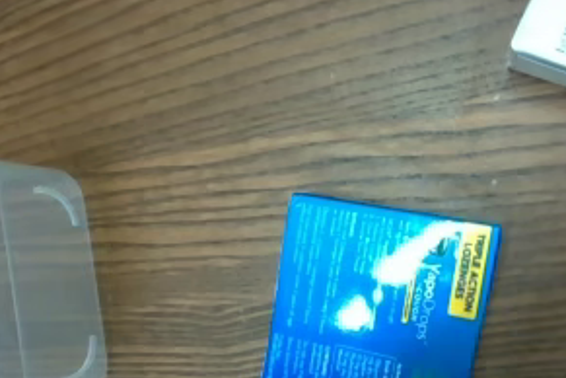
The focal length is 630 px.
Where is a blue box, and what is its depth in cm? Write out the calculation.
Position in the image: (388, 269)
Edges: (270, 336), (469, 372)
Size in the image = √((469 − 270)² + (372 − 336)²) = 202 px
Real size ≈ 7.7 cm
Distance = focal length × real size / size in the image = 630 × 7.7 / 202 = 24.0 cm
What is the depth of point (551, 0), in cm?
21.5
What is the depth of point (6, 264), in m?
0.244
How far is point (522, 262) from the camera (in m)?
0.252
